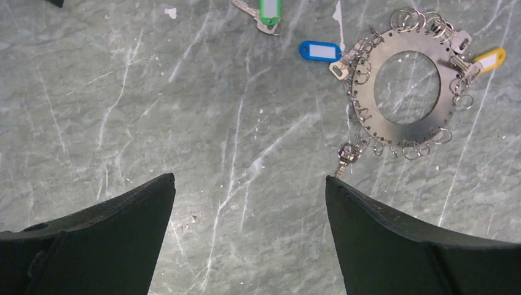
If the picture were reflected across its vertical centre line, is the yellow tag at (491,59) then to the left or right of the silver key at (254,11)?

left

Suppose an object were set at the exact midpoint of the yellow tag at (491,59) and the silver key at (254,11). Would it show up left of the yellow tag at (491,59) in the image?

yes

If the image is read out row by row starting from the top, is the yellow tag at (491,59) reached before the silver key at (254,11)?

no

